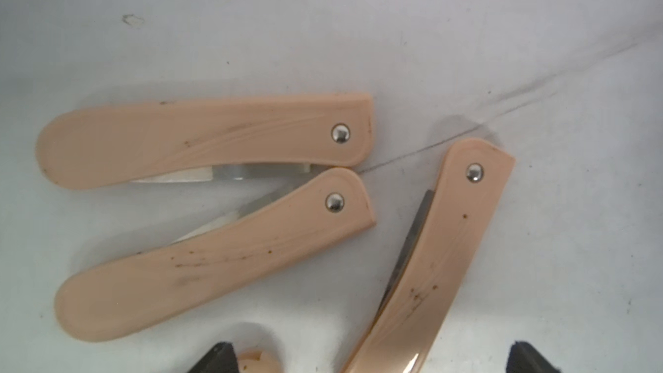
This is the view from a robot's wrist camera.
1. Along whichever side is longest, how long is the pink knives near [208, 138]? Reply in plain English.
Probably 9.9 cm.
